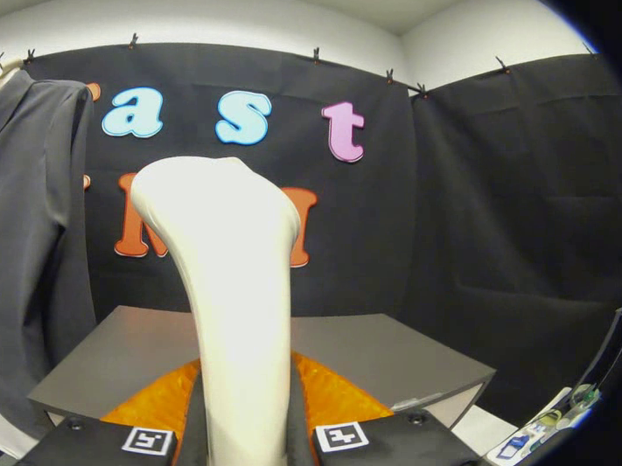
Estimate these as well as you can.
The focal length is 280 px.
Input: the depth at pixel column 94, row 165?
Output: 81.7 cm.
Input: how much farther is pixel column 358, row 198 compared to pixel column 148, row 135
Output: 34.7 cm.
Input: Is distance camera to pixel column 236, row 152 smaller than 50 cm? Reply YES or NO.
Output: NO.
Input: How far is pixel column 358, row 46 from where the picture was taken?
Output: 151.7 cm.
